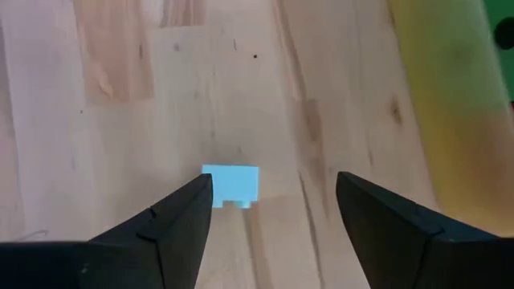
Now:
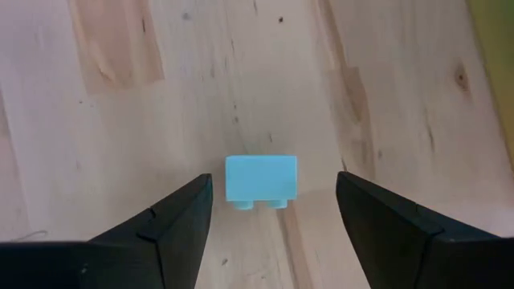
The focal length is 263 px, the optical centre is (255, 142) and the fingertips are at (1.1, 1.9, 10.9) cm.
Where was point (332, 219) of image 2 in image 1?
[291, 221]
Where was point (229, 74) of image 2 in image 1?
[209, 97]
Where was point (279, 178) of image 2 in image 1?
[244, 182]
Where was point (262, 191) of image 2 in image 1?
[231, 192]
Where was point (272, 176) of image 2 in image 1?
[239, 180]
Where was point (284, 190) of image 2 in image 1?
[248, 193]
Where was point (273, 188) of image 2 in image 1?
[240, 190]
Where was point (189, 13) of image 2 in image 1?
[179, 45]
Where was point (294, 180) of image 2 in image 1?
[256, 185]
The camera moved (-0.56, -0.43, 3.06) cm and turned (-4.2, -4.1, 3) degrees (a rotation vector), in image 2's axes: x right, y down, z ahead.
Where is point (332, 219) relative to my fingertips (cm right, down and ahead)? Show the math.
Same point in image 1: (291, 221)
Lens distortion: small
With the camera's turn undone = (291, 221) rotated by (4.2, 4.1, -3) degrees = (313, 199)
Shift in y = 199 - 219 = -20 px
Pixels from centre = 199 - 142 = 57 px
Depth = (focal length * move down - pixels from centre * move ahead) / shift = (263 * (-0.43) - 57 * 3.06) / (-20) = (-113.09 - 174.42) / (-20) = -287.51 / (-20) = 14.4 cm
Right of the camera = (x - centre x) * depth / focal length = (332 - 255) * 14.4 / 263 = 4.2 cm
Down from the camera = (y - centre y) * depth / focal length = (219 - 142) * 14.4 / 263 = 4.2 cm
From the fingertips = (right, down, depth) - fingertips = (4.2, 4.2, 14.4) - (1.1, 1.9, 10.9) = (3.1, 2.3, 3.5) cm
Between the fingers? no
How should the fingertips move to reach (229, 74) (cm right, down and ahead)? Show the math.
Same point in image 1: (209, 97)
Lens distortion: small
With the camera's turn undone = (209, 97) rotated by (4.2, 4.1, -3) degrees = (225, 79)
Shift in y = 79 - 74 = 5 px, too small to triangulate
Depth by eye ~ 14.8 cm
Right of the camera = (x - centre x) * depth / focal length = (229 - 255) * 14.8 / 263 = -1.5 cm
Down from the camera = (y - centre y) * depth / focal length = (74 - 142) * 14.8 / 263 = -3.8 cm
From the fingertips = (right, down, depth) - fingertips = (-1.5, -3.8, 14.8) - (1.1, 1.9, 10.9) = (-2.6, -5.7, 3.9) cm
Between the fingers? no
